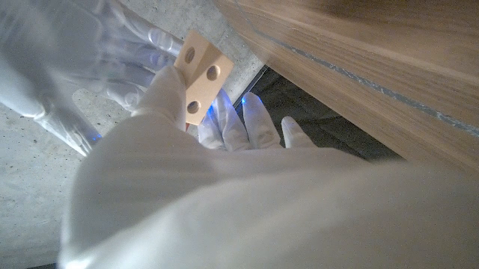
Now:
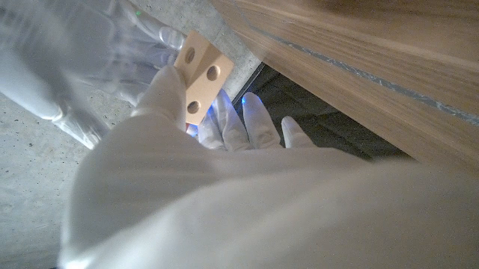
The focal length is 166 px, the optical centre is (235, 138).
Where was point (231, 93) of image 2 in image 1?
[234, 94]
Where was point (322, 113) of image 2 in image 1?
[324, 118]
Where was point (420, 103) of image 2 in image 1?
[421, 112]
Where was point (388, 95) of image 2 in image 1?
[389, 103]
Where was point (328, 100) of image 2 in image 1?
[330, 105]
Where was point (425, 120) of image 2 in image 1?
[425, 129]
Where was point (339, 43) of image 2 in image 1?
[342, 51]
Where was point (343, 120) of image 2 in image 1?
[345, 125]
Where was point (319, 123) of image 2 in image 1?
[320, 127]
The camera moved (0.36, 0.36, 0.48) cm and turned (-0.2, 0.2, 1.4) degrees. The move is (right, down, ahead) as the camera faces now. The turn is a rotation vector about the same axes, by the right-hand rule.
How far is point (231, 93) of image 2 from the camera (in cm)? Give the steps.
In image 1: (234, 94)
Lens distortion: small
Corrected for the turn = (234, 94) rotated by (0.2, -0.2, -1.4) degrees = (232, 93)
Disparity in x = 232 − 231 = 1 px, too small to triangulate
Depth ≈ 83.7 cm
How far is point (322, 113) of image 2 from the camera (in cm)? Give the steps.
In image 1: (324, 118)
Lens distortion: small
Corrected for the turn = (324, 118) rotated by (0.2, -0.2, -1.4) degrees = (323, 115)
Disparity in y = 115 − 113 = 2 px, too small to triangulate
Depth ≈ 53.8 cm
